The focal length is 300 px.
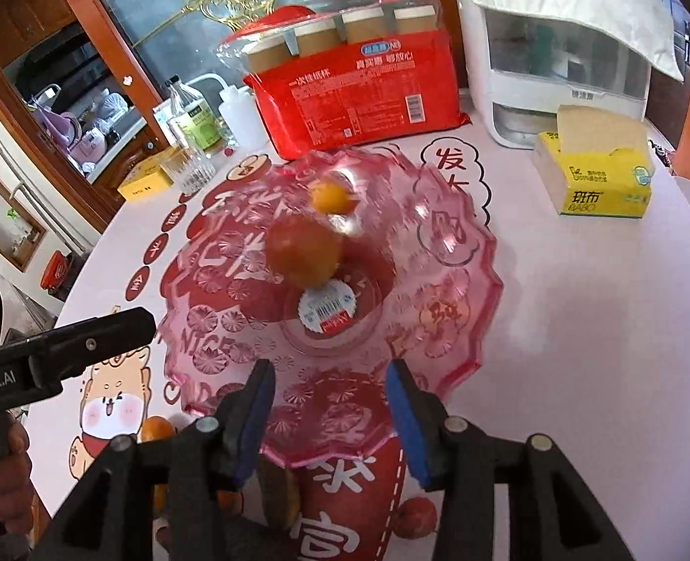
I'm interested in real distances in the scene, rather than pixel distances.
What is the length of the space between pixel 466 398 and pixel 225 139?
1.994 ft

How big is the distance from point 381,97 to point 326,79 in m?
0.076

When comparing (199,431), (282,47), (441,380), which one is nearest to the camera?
(199,431)

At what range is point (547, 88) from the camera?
0.746 feet

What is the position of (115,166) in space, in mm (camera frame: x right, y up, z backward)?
(-1132, 581, -1098)

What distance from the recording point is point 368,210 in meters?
0.294

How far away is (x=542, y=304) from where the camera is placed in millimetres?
222

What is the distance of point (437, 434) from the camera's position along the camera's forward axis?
0.246ft

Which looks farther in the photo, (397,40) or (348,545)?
(397,40)

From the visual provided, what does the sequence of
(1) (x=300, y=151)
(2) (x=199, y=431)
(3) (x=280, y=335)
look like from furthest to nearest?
(1) (x=300, y=151)
(3) (x=280, y=335)
(2) (x=199, y=431)

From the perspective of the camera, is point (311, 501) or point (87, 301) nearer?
point (311, 501)

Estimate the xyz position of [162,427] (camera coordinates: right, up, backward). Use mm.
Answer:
(-171, -138, -221)

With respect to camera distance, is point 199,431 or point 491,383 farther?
point 491,383

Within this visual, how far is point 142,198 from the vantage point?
56.5cm

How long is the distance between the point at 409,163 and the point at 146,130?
1.680m

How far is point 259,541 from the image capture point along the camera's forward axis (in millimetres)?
140

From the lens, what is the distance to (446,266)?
0.738 feet

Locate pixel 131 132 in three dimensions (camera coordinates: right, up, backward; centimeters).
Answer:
(-111.5, 79.8, -115.6)

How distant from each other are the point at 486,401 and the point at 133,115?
6.249 feet

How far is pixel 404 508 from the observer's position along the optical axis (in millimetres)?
154

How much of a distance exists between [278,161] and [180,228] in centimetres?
19.3

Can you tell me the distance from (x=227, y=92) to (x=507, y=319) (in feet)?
1.726

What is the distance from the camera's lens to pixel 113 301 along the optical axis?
389 millimetres
